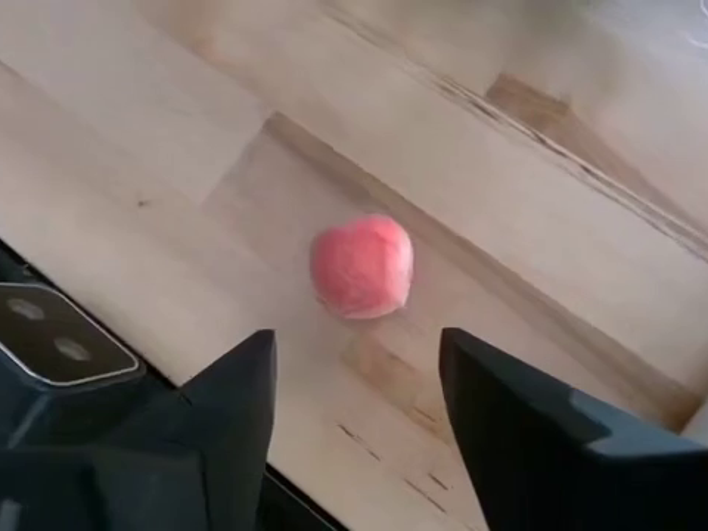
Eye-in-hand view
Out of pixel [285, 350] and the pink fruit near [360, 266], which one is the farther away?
pixel [285, 350]
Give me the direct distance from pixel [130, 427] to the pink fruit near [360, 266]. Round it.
roughly 8 cm
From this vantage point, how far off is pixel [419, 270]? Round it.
roughly 16 cm
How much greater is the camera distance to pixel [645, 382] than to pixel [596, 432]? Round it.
roughly 9 cm
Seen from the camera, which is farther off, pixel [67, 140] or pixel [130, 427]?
pixel [67, 140]
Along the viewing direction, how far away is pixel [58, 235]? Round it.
roughly 16 cm
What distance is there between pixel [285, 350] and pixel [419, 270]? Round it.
roughly 5 cm
